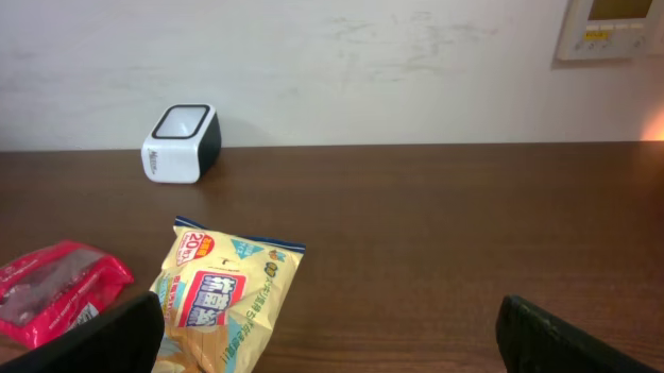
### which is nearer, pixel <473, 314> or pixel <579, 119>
pixel <473, 314>

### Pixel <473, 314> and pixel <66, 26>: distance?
~0.716 m

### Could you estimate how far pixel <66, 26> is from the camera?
~0.552 m

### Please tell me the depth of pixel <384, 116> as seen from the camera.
~0.612 m

